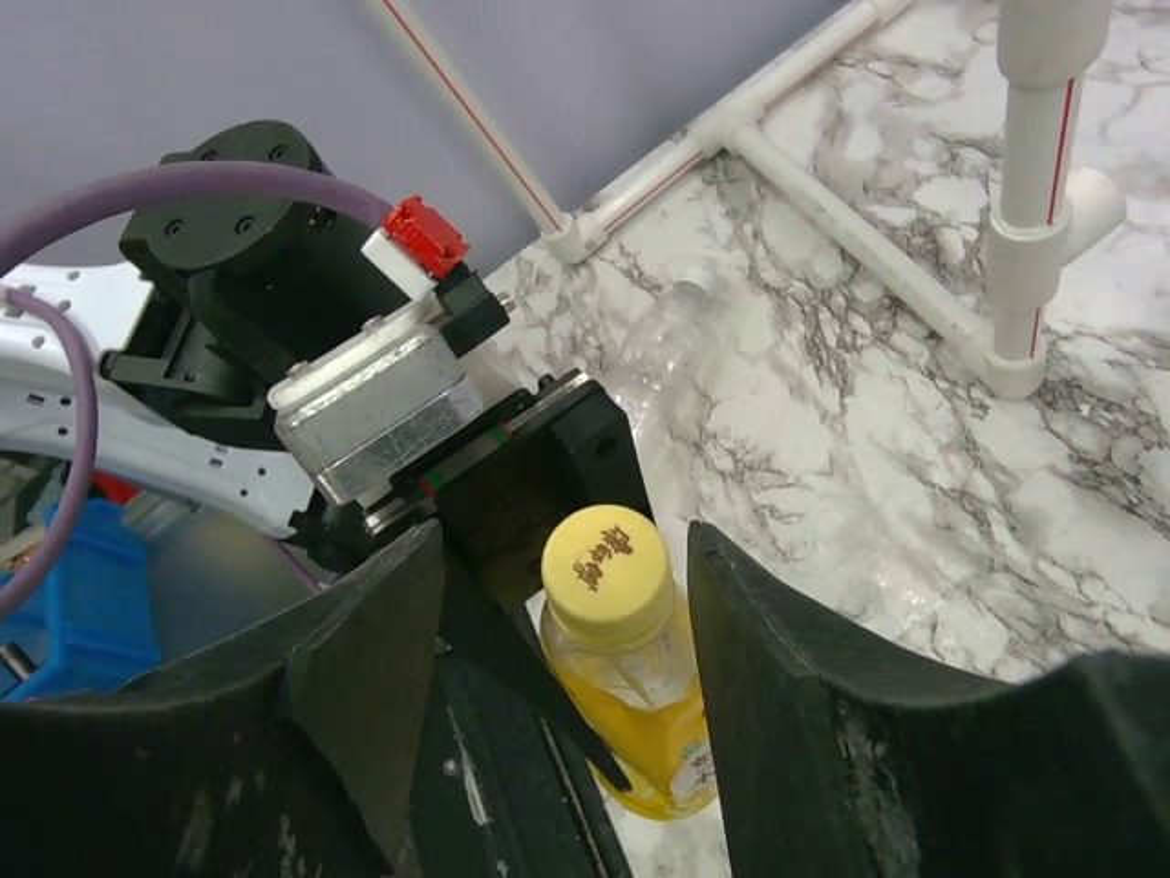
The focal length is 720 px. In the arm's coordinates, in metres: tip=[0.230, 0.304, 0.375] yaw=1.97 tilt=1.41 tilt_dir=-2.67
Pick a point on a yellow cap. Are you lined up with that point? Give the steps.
Yellow cap: at (607, 577)
Where the gripper would land, going straight down: (607, 571)
Gap right in the picture ≈ 0.000 m
Gap up in the picture ≈ -0.001 m
Picture right, in the arm's axes = (cos(yaw), sin(yaw)) = (cos(1.97), sin(1.97)) = (-0.389, 0.921)
Picture up, in the arm's axes = (-sin(yaw), cos(yaw)) = (-0.921, -0.389)
Move = gap right × picture right + gap up × picture up = 0.000 × (-0.389, 0.921) + (-0.001) × (-0.921, -0.389) = (0.001, 0.000) m
New position = tip + move = (0.230, 0.304) + (0.001, 0.000) = (0.231, 0.304) m
Distance to move = √(0.001² + 0.000²) = 0.001 m
Lined up (within 0.02 m)? 0.001 < 0.02, so yes
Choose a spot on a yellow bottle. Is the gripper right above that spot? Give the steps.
Yellow bottle: at (615, 622)
Where the gripper would land, going straight down: (607, 571)
Gap right in the picture ≈ 0.001 m
Gap up in the picture ≈ -0.011 m
Picture right, in the arm's axes = (cos(yaw), sin(yaw)) = (cos(1.97), sin(1.97)) = (-0.389, 0.921)
Picture up, in the arm's axes = (-sin(yaw), cos(yaw)) = (-0.921, -0.389)
Move = gap right × picture right + gap up × picture up = 0.001 × (-0.389, 0.921) + (-0.011) × (-0.921, -0.389) = (0.010, 0.005) m
New position = tip + move = (0.230, 0.304) + (0.010, 0.005) = (0.240, 0.309) m
Distance to move = √(0.010² + 0.005²) = 0.011 m
Lined up (within 0.02 m)? 0.011 < 0.02, so yes
